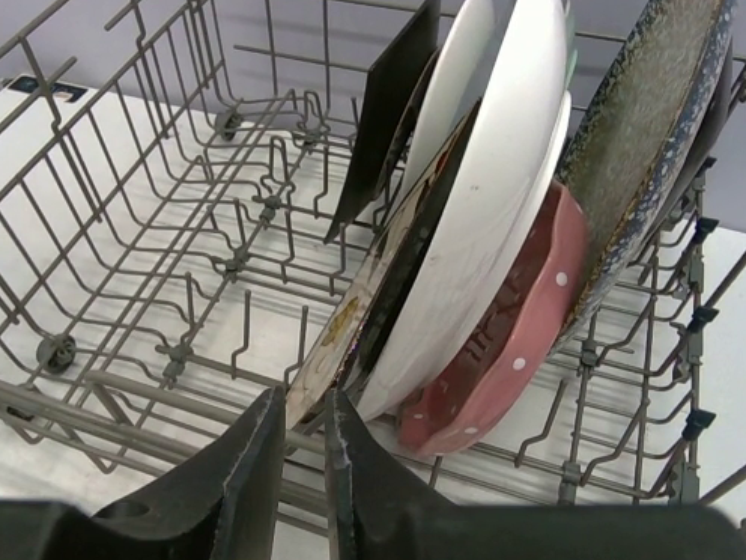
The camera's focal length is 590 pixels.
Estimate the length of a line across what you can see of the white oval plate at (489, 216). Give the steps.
Actual size ≈ 17.1 cm
Edge pixels: (418, 385), (562, 4)
Size in the image = sqrt((562 - 418)^2 + (385 - 4)^2) = 407 px
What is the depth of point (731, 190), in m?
0.557
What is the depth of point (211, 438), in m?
0.459
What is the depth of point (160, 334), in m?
0.487
